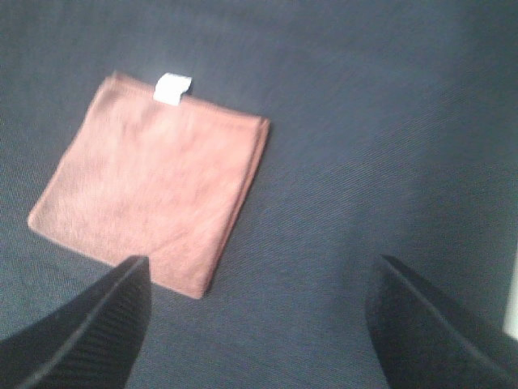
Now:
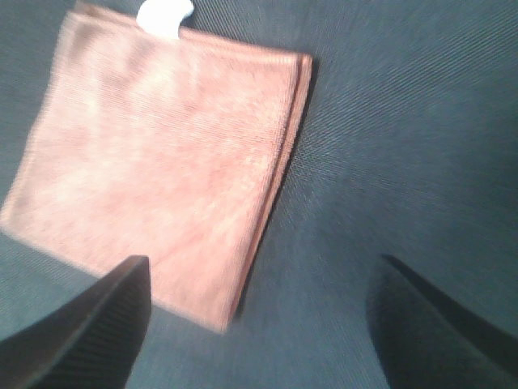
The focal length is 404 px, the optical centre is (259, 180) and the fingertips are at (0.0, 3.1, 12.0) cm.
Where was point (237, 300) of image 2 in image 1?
[211, 275]
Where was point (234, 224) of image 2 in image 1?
[211, 224]
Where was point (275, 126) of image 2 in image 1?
[243, 163]
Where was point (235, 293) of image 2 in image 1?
[210, 270]
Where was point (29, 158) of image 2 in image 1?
[57, 176]
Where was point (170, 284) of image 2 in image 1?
[162, 265]
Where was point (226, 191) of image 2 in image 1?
[207, 203]
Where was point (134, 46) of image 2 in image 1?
[148, 105]
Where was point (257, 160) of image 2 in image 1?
[229, 183]
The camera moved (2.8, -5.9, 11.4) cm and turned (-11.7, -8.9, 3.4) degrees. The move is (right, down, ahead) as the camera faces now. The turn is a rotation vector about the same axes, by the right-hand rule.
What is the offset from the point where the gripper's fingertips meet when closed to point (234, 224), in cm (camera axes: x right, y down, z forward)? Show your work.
In image 1: (211, 224)
Lens distortion: small
Corrected for the turn = (211, 224) rotated by (11.7, 8.9, -3.4) degrees = (274, 142)
Parallax in y = 142 - 224 = -82 px
Pixels from centre = 142 - 180 = -38 px
Depth = (focal length * move down - pixels from centre * move ahead) / parallax = (404 * (-5.9) - (-38) * 11.4) / (-82) = (-2383.6 - (-433.2)) / (-82) = -1950.4 / (-82) = 23.8 cm
Right of the camera = (x - centre x) * depth / focal length = (234 - 259) * 23.8 / 404 = -1.5 cm
Down from the camera = (y - centre y) * depth / focal length = (224 - 180) * 23.8 / 404 = 2.6 cm
Offset = (right, down, depth) - fingertips = (-1.5, 2.6, 23.8) - (0.0, 3.1, 12.0) = (-1.5, -0.5, 11.8) cm
If I closed now, would that point be between the fingertips? no
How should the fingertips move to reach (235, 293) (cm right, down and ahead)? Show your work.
In image 1: (210, 270)
Lens distortion: small
Corrected for the turn = (210, 270) rotated by (11.7, 8.9, -3.4) degrees = (276, 186)
Parallax in y = 186 - 293 = -107 px
Pixels from centre = 186 - 180 = 6 px
Depth = (focal length * move down - pixels from centre * move ahead) / parallax = (404 * (-5.9) - 6 * 11.4) / (-107) = (-2383.6 - 68.4) / (-107) = -2452 / (-107) = 22.9 cm
Right of the camera = (x - centre x) * depth / focal length = (235 - 259) * 22.9 / 404 = -1.4 cm
Down from the camera = (y - centre y) * depth / focal length = (293 - 180) * 22.9 / 404 = 6.4 cm
Offset = (right, down, depth) - fingertips = (-1.4, 6.4, 22.9) - (0.0, 3.1, 12.0) = (-1.4, 3.3, 10.9) cm
If I closed now, would that point be between the fingertips? no
